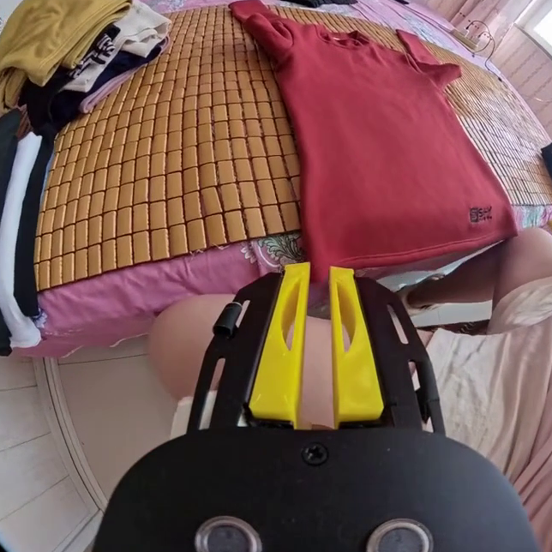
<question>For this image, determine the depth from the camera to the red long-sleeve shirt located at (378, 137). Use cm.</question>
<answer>33.2 centimetres</answer>
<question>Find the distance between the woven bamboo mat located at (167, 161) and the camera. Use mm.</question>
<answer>296 millimetres</answer>
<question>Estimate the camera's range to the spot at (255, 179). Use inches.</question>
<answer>11.8 inches</answer>
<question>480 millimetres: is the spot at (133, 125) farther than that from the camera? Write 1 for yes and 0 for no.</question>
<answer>0</answer>
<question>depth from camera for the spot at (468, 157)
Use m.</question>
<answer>0.346 metres</answer>
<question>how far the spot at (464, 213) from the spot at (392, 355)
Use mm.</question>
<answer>396 millimetres</answer>
